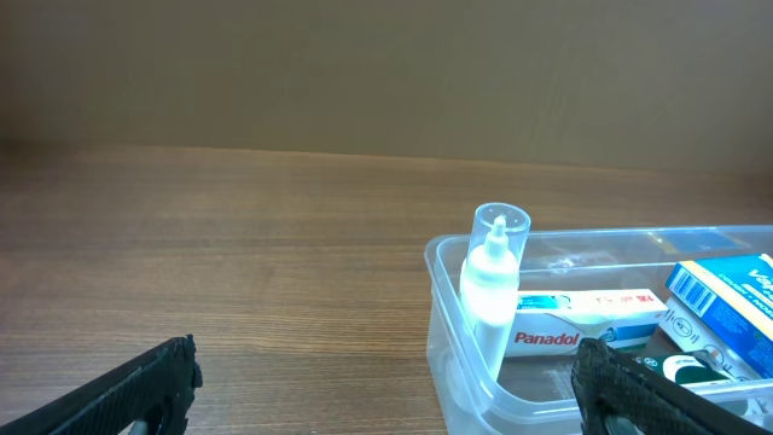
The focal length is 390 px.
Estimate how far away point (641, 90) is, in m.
0.573
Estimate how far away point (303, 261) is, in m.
0.386
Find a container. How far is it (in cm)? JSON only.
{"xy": [588, 259], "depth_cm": 31.3}
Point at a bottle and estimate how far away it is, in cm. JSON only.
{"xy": [489, 279], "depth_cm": 21.5}
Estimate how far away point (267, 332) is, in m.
0.309
